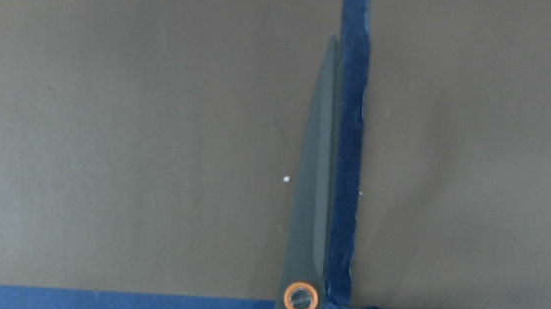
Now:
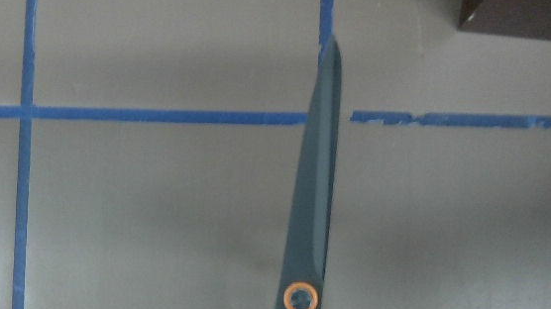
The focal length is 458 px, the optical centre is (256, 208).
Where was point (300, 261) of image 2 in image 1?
moved
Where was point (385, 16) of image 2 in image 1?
out of view
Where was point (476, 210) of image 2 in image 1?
out of view
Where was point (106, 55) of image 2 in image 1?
out of view
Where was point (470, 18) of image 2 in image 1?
out of view
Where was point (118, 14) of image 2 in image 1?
out of view
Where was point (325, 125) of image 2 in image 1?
moved
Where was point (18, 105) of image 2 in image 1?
out of view
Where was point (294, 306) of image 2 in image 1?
moved
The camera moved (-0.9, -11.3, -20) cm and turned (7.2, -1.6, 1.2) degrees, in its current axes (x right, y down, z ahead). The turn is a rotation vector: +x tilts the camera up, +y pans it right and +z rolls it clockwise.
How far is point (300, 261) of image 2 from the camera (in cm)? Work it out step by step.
In image 1: it moved, so can't triangulate
Depth ≈ 15.0 cm
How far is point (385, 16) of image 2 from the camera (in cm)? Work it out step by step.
In image 1: out of view, so can't triangulate
Depth ≈ 35.7 cm
